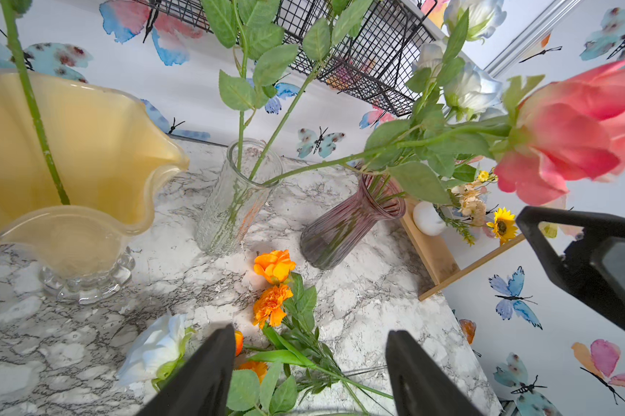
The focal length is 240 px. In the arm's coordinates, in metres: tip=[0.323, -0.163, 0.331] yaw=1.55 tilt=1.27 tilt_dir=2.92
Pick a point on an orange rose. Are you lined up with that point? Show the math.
Orange rose: pixel (274, 265)
Spot straight below the gripper: (170, 411)
Error right in the image: about 0.090 m
Error up in the image: about 0.182 m
Image right, in the arm's axes = (cos(yaw), sin(yaw)) = (cos(1.55), sin(1.55)) = (0.021, 1.000)
Image up, in the arm's axes = (-sin(yaw), cos(yaw)) = (-1.000, 0.021)
Move = error right * image right + error up * image up = 0.090 * (0.021, 1.000) + 0.182 * (-1.000, 0.021) = (-0.180, 0.094) m
New position = tip + move = (0.323, -0.163) + (-0.180, 0.094) = (0.143, -0.069) m
Length of the move = sqrt((-0.180)^2 + 0.094^2) = 0.203 m
Lined up (within 0.02 m)? 0.203 >= 0.02, so no
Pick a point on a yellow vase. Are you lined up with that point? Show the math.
Yellow vase: pixel (116, 157)
Spot straight below the gripper: (170, 411)
Error right in the image: about -0.134 m
Error up in the image: about 0.159 m
Image right, in the arm's axes = (cos(yaw), sin(yaw)) = (cos(1.55), sin(1.55)) = (0.021, 1.000)
Image up, in the arm's axes = (-sin(yaw), cos(yaw)) = (-1.000, 0.021)
Move = error right * image right + error up * image up = -0.134 * (0.021, 1.000) + 0.159 * (-1.000, 0.021) = (-0.162, -0.131) m
New position = tip + move = (0.323, -0.163) + (-0.162, -0.131) = (0.161, -0.294) m
Length of the move = sqrt((-0.162)^2 + (-0.131)^2) = 0.208 m
Lined up (within 0.02 m)? 0.208 >= 0.02, so no
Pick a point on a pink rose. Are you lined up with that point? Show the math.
Pink rose: pixel (581, 118)
Spot straight below the gripper: (170, 411)
Error right in the image: about 0.099 m
Error up in the image: about 0.088 m
Image right, in the arm's axes = (cos(yaw), sin(yaw)) = (cos(1.55), sin(1.55)) = (0.021, 1.000)
Image up, in the arm's axes = (-sin(yaw), cos(yaw)) = (-1.000, 0.021)
Move = error right * image right + error up * image up = 0.099 * (0.021, 1.000) + 0.088 * (-1.000, 0.021) = (-0.086, 0.101) m
New position = tip + move = (0.323, -0.163) + (-0.086, 0.101) = (0.237, -0.062) m
Length of the move = sqrt((-0.086)^2 + 0.101^2) = 0.133 m
Lined up (within 0.02 m)? 0.133 >= 0.02, so no
